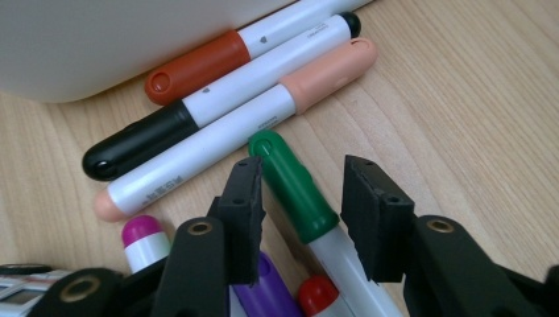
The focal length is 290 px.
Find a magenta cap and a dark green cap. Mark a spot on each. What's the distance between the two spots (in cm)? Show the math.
Magenta cap: pixel (143, 226), depth ≈ 10.7 cm
Dark green cap: pixel (313, 217), depth ≈ 10.5 cm
Offset in the image plane ≈ 6.4 cm
Depth offset = 10.7 − 10.5 = 0.2 cm
Total distance = √(offset in the image plane² + depth offset²) = √(6.4² + 0.2²) = 6.4 cm
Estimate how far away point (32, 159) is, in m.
0.126
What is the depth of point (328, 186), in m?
0.124
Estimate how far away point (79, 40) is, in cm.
9.7
